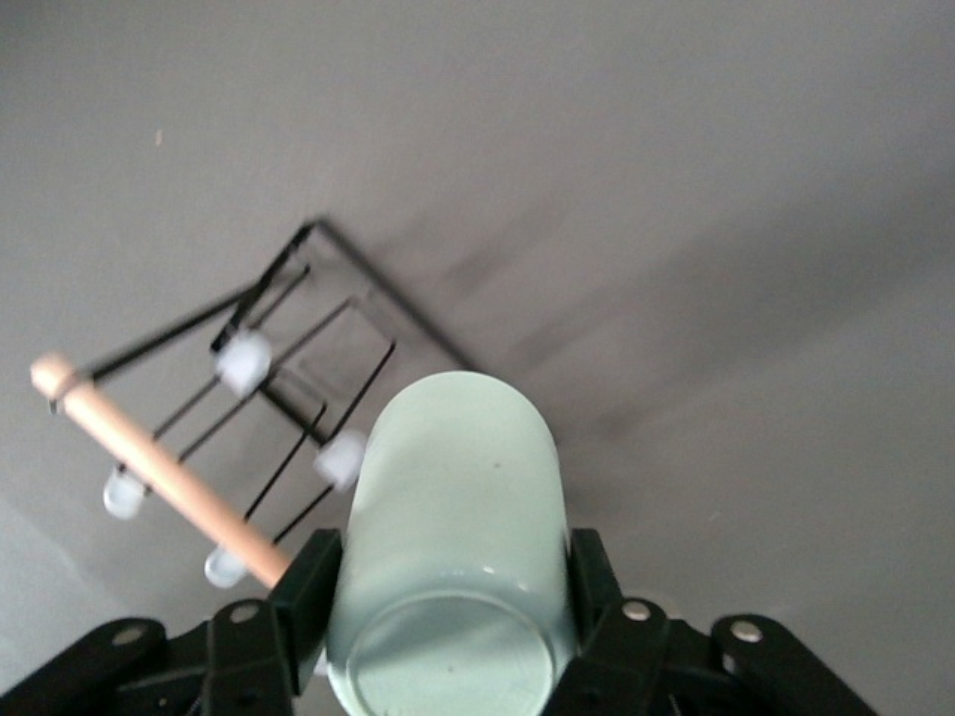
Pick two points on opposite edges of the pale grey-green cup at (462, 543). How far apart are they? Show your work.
Physical span ≈ 5.5 cm
Edges: (345, 543), (566, 543)
Apparent span = 566 − 345 = 221 px
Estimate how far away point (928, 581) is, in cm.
41.5
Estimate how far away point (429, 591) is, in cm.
12.0
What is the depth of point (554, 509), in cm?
15.2
